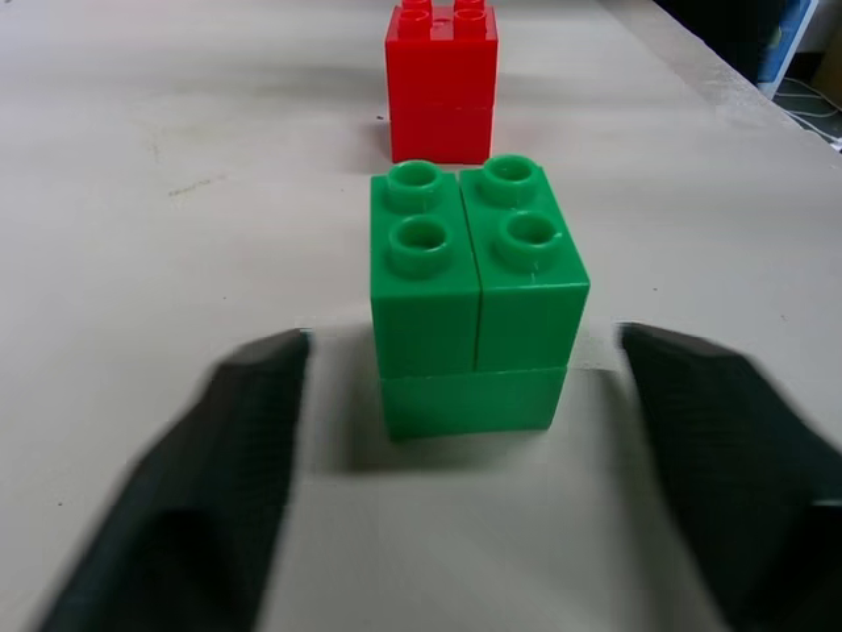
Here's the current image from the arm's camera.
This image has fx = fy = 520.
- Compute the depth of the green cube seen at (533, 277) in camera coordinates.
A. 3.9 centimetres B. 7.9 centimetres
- B. 7.9 centimetres
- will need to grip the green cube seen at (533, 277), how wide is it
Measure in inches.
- 0.7 inches
